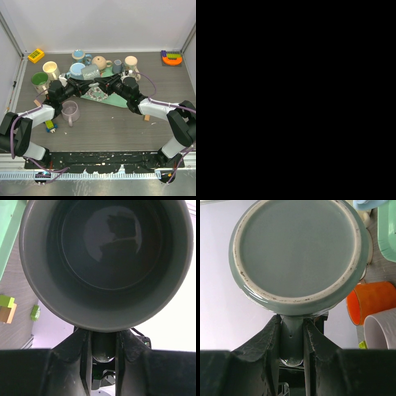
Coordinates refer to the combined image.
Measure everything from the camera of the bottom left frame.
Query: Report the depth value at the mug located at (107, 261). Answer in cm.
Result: 14.1 cm
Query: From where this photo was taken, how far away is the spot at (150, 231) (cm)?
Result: 12.7 cm
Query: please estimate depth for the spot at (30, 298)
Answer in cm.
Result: 64.3 cm
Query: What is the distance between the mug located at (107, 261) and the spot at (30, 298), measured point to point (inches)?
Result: 22.1 in
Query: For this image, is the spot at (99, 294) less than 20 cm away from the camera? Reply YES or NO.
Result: YES
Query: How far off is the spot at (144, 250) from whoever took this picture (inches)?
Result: 5.2 in
